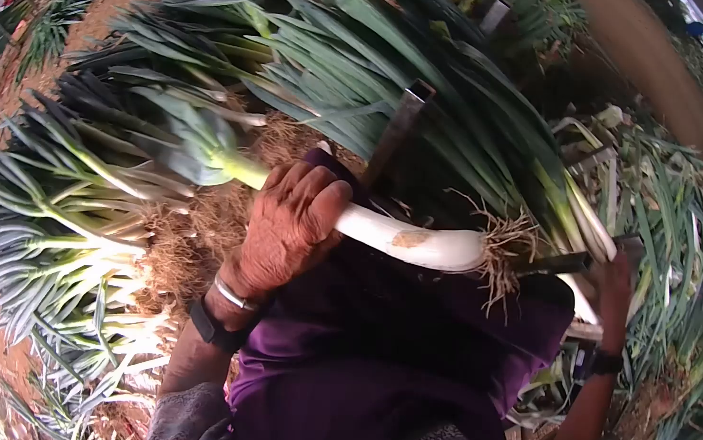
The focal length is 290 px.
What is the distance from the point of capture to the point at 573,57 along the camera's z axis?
96.0 centimetres

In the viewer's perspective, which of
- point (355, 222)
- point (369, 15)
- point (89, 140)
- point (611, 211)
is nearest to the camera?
point (355, 222)

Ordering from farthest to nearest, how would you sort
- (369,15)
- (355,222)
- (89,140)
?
(89,140) > (369,15) > (355,222)

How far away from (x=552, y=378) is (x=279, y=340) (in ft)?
3.147

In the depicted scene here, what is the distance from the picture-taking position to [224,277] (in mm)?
250

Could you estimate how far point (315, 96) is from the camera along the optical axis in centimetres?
49.9

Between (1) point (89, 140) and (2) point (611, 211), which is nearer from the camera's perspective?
(1) point (89, 140)

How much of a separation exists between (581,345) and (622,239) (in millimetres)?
424

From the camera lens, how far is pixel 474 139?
39.7 cm

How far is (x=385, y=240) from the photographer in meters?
0.202

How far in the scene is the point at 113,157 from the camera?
0.543 m

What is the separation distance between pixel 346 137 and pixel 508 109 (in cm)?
29.9

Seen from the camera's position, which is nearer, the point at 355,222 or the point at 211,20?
the point at 355,222

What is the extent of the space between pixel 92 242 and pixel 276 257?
19.83 inches

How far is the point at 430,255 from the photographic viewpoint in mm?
185

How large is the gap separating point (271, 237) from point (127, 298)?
0.660 m

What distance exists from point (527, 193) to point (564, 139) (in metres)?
0.516

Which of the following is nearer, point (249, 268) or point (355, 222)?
point (355, 222)

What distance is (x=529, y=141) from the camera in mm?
437

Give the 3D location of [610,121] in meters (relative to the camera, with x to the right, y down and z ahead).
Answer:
(0.982, -0.375, 0.735)

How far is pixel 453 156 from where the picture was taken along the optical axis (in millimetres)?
391

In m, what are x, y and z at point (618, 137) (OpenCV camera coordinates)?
(1.044, -0.323, 0.748)

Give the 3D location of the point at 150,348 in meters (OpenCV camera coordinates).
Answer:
(-0.541, 0.342, 0.592)
